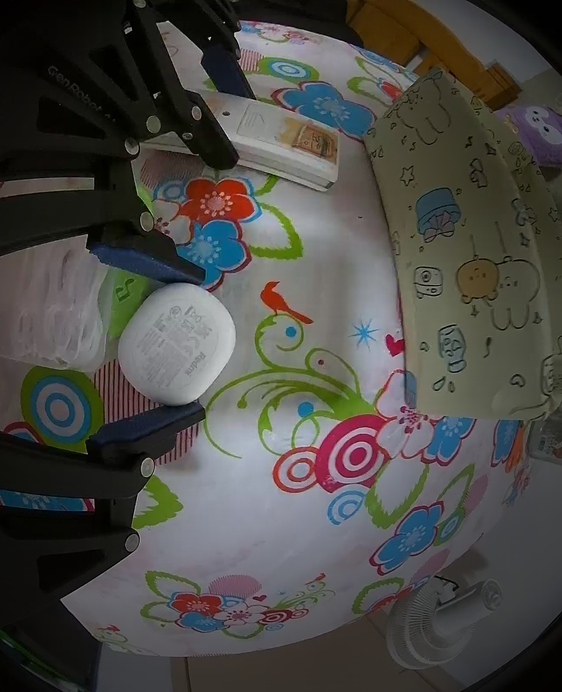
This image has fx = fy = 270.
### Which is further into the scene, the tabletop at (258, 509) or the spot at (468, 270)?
tabletop at (258, 509)

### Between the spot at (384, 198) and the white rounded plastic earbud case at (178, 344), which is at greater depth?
spot at (384, 198)

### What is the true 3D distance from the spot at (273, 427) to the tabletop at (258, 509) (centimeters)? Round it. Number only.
5

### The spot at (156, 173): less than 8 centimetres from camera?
No.

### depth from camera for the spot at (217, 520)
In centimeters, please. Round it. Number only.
13

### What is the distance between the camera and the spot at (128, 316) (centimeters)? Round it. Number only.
11

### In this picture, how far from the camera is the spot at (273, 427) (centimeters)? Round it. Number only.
13

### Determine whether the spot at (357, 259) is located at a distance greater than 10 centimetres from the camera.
Yes.

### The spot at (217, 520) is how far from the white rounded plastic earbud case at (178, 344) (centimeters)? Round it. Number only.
10

